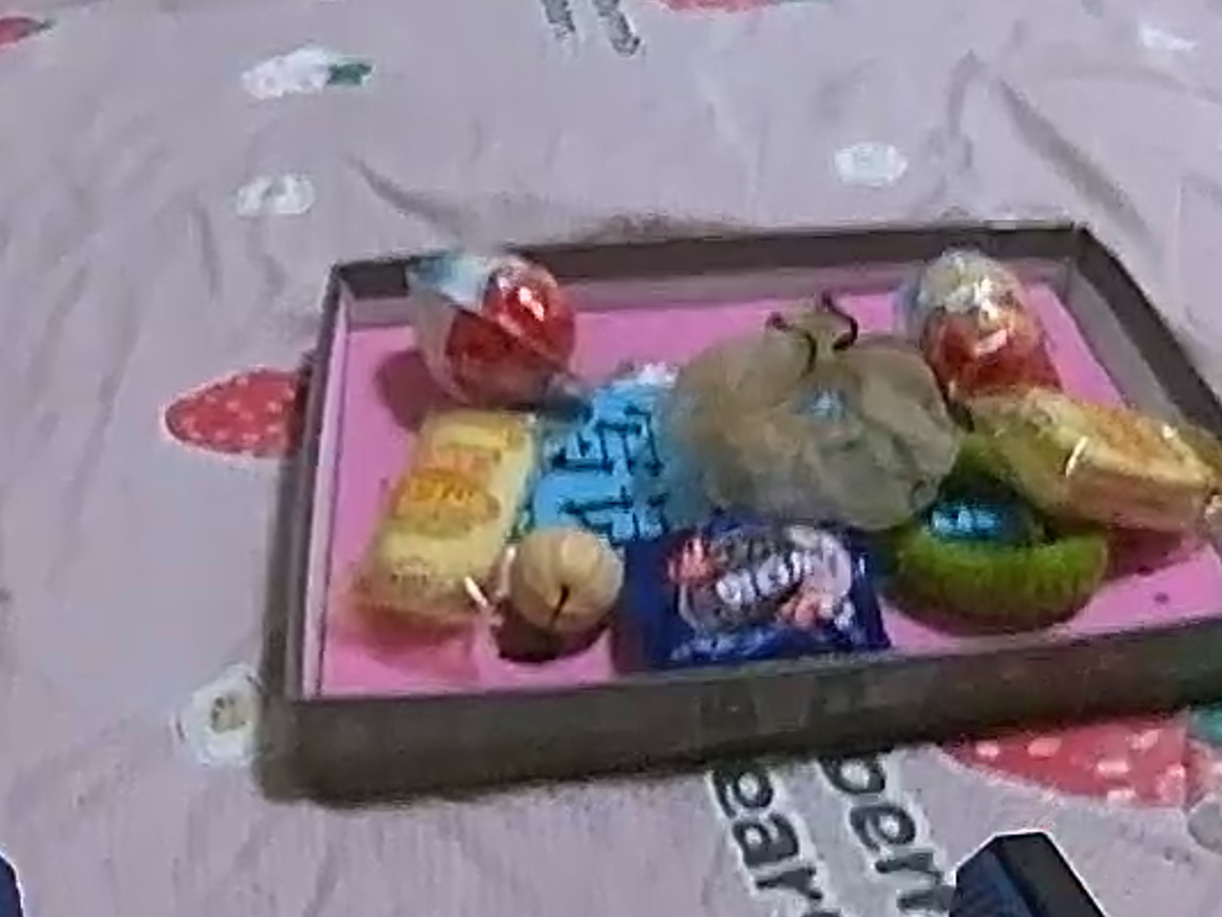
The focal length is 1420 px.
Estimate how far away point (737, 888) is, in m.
0.343
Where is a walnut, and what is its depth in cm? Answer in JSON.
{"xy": [558, 592], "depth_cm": 40.3}
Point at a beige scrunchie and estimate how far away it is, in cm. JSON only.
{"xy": [810, 420], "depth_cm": 42.9}
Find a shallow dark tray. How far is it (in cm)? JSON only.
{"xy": [787, 718], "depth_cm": 37.3}
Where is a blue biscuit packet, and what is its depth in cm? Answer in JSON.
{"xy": [753, 592], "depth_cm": 39.1}
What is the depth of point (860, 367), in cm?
43.8
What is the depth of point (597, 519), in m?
0.459
